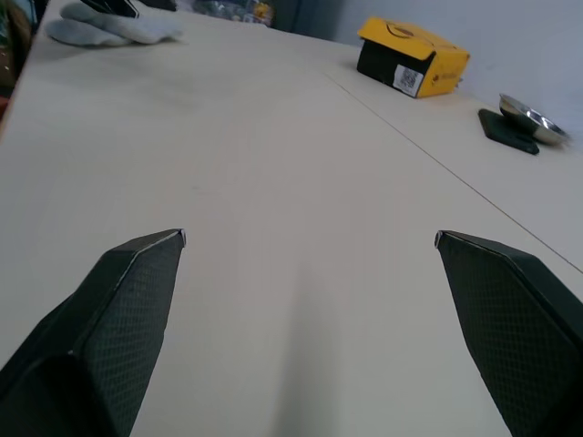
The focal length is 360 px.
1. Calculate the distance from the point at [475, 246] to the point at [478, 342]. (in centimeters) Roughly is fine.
2 centimeters
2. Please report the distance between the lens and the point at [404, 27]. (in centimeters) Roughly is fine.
64 centimeters
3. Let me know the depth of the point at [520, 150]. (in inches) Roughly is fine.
20 inches
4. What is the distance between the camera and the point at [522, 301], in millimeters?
65 millimeters
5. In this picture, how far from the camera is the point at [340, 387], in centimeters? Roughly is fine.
14 centimeters
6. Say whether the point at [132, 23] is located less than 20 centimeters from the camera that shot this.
no
